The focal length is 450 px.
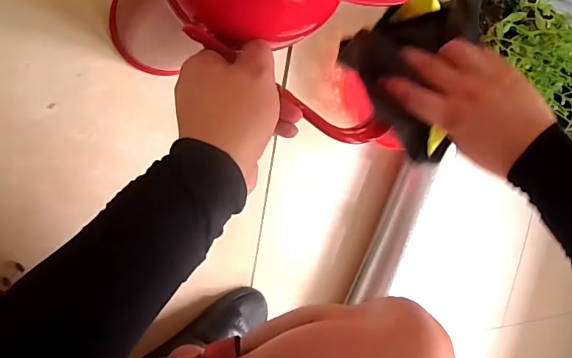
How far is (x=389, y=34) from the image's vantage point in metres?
0.382

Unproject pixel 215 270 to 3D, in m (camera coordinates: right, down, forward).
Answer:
(-0.109, 0.140, 0.681)

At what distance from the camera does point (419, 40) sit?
37.1 centimetres

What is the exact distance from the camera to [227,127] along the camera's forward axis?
0.281 meters

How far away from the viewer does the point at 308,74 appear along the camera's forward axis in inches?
27.31

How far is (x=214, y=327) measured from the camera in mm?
647

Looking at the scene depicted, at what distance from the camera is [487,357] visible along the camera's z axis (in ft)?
3.432

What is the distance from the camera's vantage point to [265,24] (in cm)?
32.9

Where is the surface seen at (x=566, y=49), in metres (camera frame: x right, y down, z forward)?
(0.431, -0.213, 0.584)

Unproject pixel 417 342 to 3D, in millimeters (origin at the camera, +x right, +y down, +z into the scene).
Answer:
(107, 128, 336)

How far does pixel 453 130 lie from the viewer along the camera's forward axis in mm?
351

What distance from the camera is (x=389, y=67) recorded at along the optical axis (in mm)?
376
